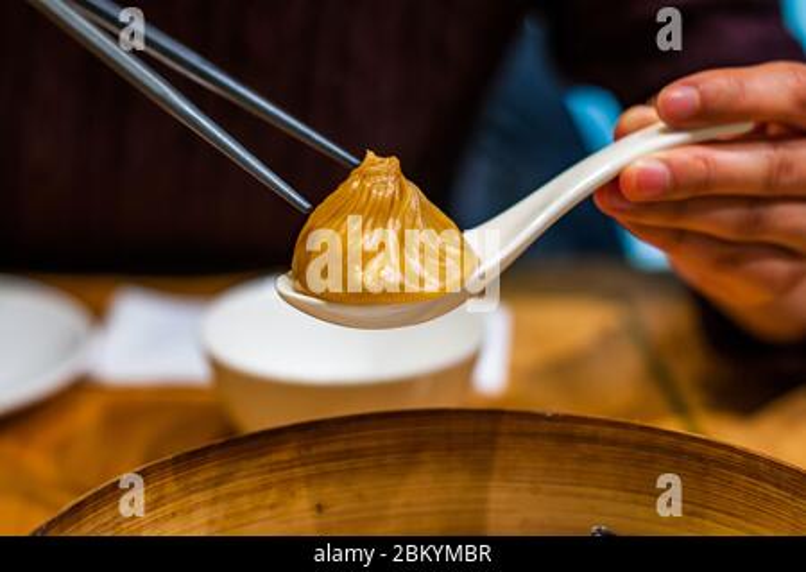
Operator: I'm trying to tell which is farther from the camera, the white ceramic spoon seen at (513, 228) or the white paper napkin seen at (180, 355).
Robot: white paper napkin
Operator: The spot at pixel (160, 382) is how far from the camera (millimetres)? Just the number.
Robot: 613
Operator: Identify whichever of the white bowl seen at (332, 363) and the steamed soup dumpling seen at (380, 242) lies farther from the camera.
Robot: white bowl
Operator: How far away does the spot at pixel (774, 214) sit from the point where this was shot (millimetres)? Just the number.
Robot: 514
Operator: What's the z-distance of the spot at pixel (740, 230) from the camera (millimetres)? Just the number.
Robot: 516
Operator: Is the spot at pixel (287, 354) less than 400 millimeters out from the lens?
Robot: no
